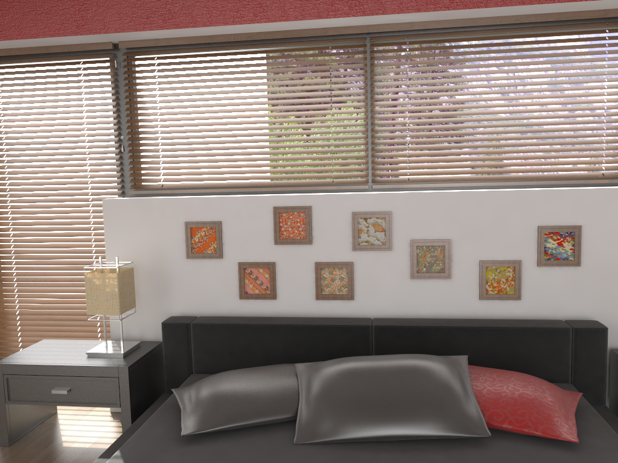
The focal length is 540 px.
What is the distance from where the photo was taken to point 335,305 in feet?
9.19

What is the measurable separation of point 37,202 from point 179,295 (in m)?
1.14

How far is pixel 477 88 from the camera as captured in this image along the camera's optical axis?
2919mm

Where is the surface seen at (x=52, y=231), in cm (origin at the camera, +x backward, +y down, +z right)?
(-327, 0, -157)

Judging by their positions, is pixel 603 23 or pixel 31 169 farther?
pixel 31 169

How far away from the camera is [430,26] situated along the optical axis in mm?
2842

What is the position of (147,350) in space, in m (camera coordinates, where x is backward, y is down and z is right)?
(-2.75, 0.61, -0.83)

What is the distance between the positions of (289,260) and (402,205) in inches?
25.4

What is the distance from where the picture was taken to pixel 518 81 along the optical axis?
289cm

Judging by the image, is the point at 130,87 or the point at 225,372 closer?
the point at 225,372

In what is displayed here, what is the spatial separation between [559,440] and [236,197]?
5.96ft

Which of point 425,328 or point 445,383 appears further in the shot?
point 425,328

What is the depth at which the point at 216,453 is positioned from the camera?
191cm

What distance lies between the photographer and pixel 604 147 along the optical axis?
2.81 m

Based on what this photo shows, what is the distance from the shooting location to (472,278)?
2692mm

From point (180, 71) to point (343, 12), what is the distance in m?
1.02

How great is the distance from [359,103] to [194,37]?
1011 millimetres

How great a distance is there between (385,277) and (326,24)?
1.38 metres

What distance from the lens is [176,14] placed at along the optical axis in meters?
2.86

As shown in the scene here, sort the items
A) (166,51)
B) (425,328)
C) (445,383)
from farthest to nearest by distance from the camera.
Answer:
(166,51)
(425,328)
(445,383)

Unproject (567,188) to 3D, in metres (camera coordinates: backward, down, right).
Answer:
(-2.66, -0.21, 1.29)

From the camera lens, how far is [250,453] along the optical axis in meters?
1.91

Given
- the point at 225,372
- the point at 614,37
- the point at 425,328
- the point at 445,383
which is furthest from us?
the point at 614,37
